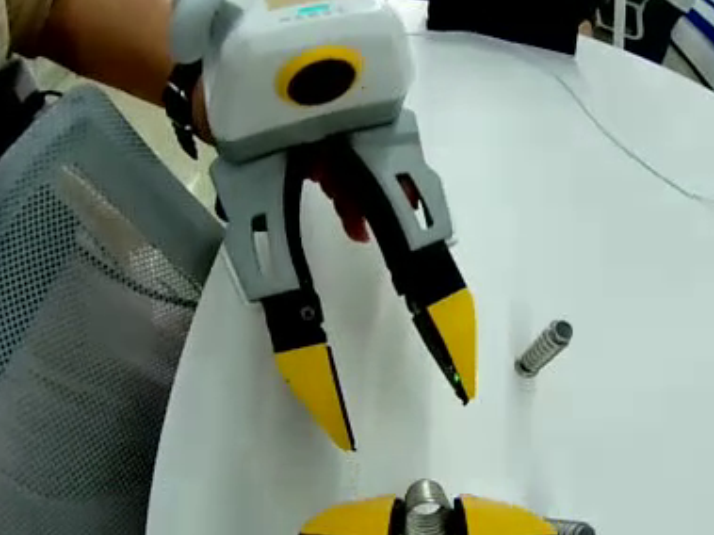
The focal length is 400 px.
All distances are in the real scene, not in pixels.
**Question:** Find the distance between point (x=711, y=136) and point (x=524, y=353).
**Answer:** Roughly 0.51 metres.

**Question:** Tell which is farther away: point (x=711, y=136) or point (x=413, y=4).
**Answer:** The more distant is point (x=413, y=4).

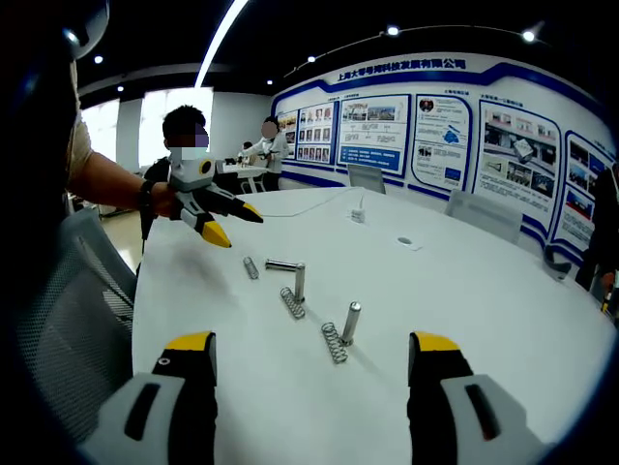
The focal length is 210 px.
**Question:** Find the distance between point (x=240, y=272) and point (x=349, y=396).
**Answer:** Roughly 0.25 metres.

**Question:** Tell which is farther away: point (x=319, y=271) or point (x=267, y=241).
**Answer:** The more distant is point (x=267, y=241).

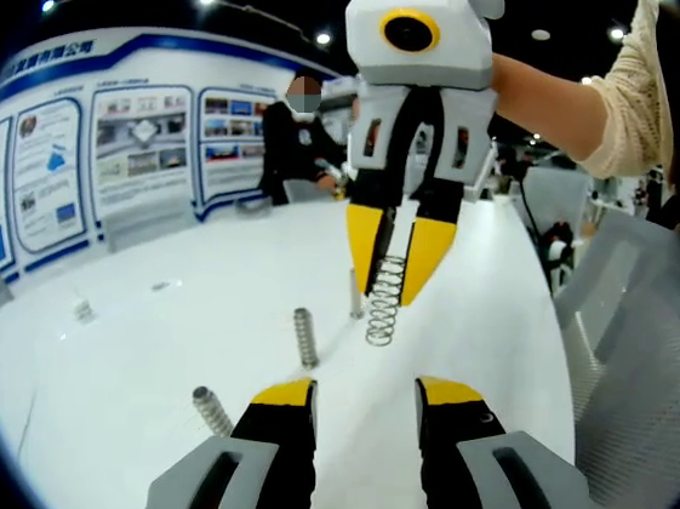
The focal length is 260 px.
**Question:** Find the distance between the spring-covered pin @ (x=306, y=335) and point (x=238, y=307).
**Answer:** Roughly 0.16 metres.

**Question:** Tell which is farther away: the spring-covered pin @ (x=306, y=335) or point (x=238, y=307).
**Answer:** The more distant is point (x=238, y=307).

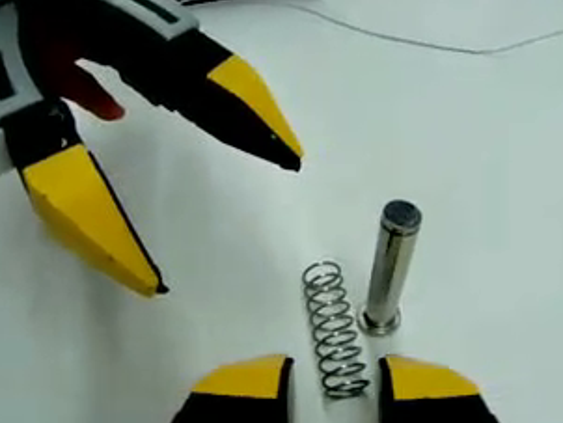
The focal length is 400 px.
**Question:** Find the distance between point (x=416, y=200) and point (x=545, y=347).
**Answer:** Roughly 0.09 metres.

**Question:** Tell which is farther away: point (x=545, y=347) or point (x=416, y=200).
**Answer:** The more distant is point (x=416, y=200).

